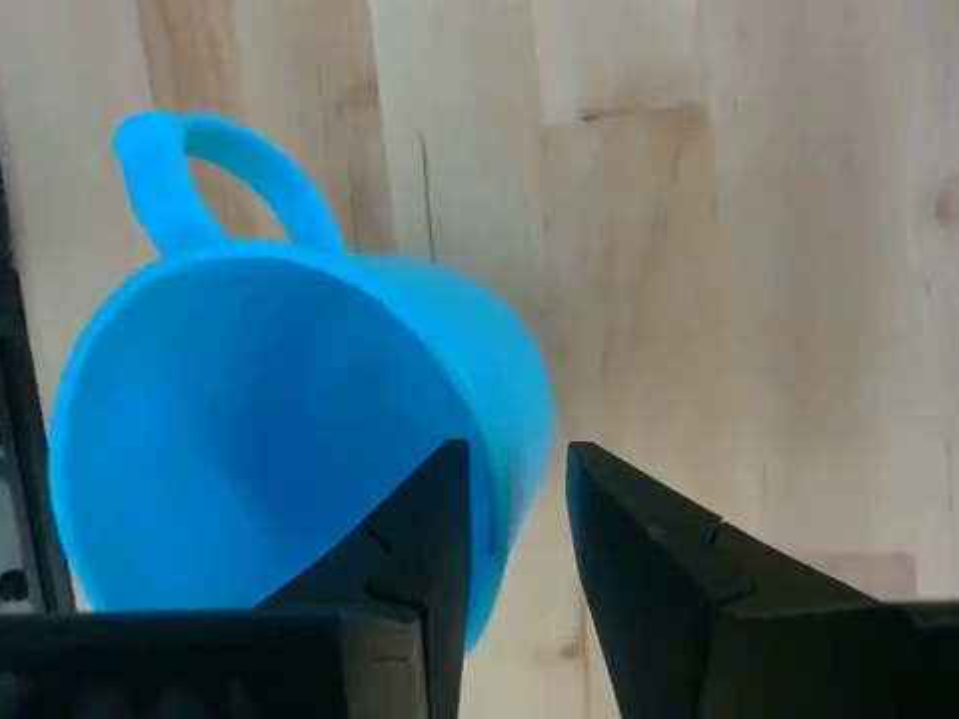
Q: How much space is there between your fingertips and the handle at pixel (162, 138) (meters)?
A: 0.092
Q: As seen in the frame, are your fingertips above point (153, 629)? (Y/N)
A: Y
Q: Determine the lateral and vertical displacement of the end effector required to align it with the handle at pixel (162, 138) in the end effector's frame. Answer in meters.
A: left: 0.069, up: 0.052
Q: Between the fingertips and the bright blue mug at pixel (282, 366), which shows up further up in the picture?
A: the bright blue mug at pixel (282, 366)
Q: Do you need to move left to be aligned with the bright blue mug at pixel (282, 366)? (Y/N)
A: Y
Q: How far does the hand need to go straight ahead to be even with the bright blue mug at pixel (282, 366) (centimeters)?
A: 6.1
